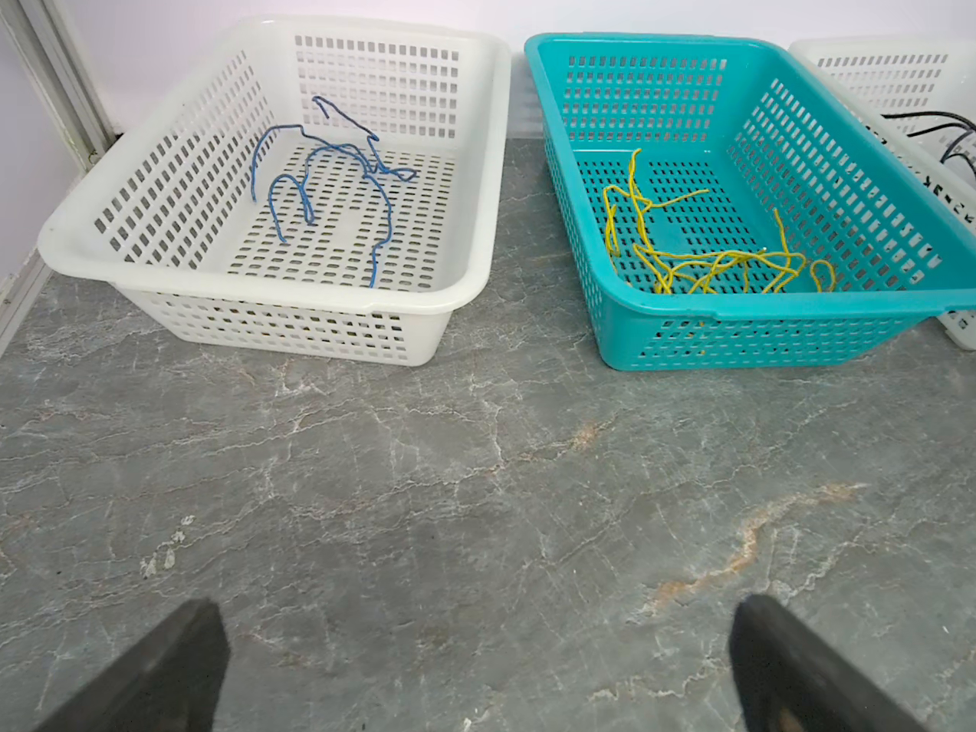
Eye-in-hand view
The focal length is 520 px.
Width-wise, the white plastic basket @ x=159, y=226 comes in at ten inches.
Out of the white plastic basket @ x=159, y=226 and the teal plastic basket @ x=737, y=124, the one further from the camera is the teal plastic basket.
